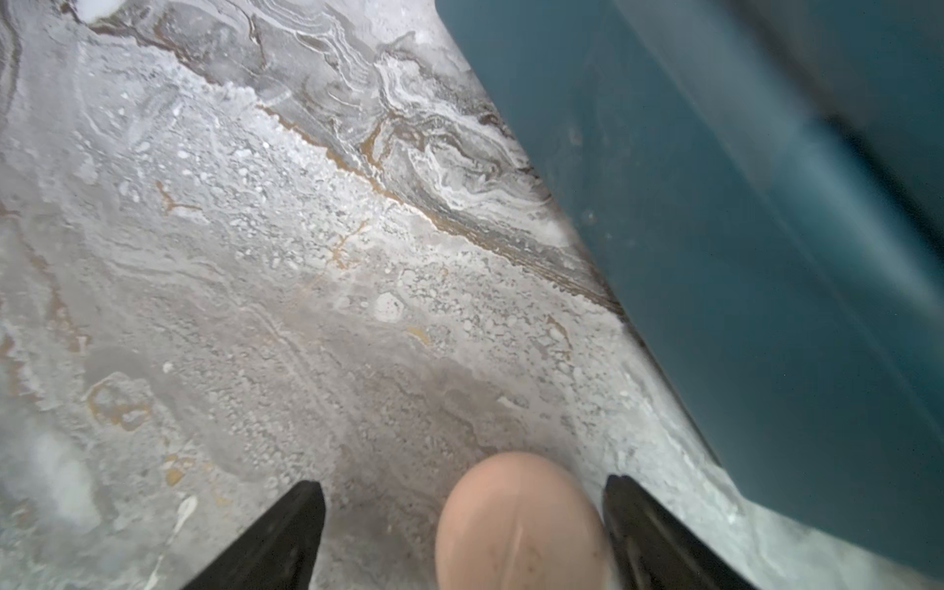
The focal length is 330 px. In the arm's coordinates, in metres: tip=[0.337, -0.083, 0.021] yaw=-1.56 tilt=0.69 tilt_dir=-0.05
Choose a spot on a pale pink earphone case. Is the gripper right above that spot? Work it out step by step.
Pale pink earphone case: at (521, 521)
Where the gripper would land: (461, 475)
Offset right in the image: about 0.016 m
Offset up in the image: about -0.006 m
Image right, in the arm's axes = (cos(yaw), sin(yaw)) = (cos(-1.56), sin(-1.56)) = (0.011, -1.000)
Image up, in the arm's axes = (-sin(yaw), cos(yaw)) = (1.000, 0.011)
Move = offset right * image right + offset up * image up = 0.016 * (0.011, -1.000) + (-0.006) * (1.000, 0.011) = (-0.006, -0.016) m
Goal = tip + move = (0.337, -0.083) + (-0.006, -0.016) = (0.331, -0.099) m
Distance to move = sqrt((-0.006)^2 + (-0.016)^2) = 0.017 m
Lined up (within 0.02 m)? 0.017 < 0.02, so yes
